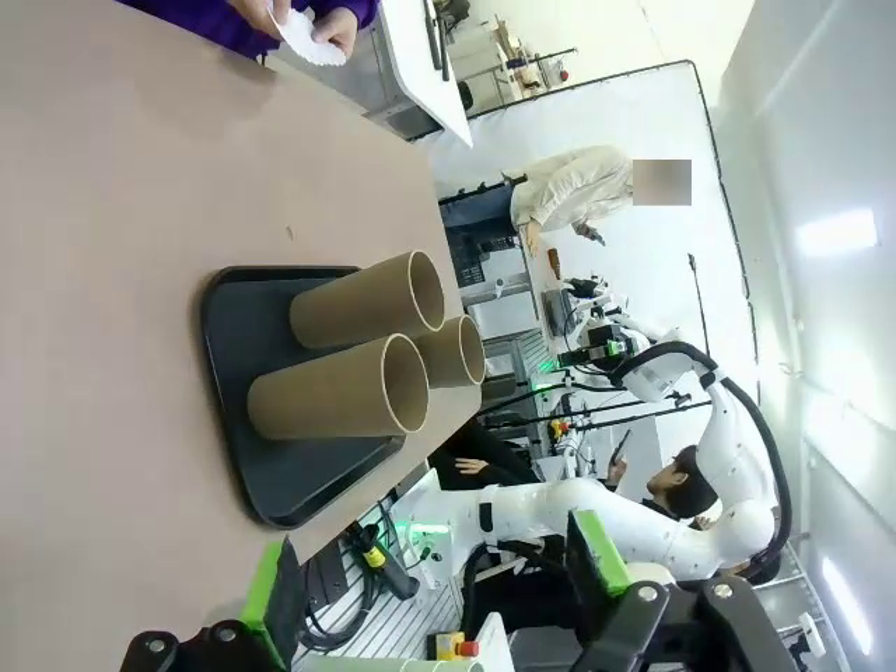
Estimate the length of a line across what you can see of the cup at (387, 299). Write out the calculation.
True size ~ 16.9 cm
Endpoints: (292, 324), (441, 286)
Size in pixels = sqrt((441 - 292)**2 + (324 - 286)**2) = 154 px
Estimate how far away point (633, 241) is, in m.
3.12
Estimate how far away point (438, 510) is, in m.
0.96
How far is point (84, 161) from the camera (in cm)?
30.7
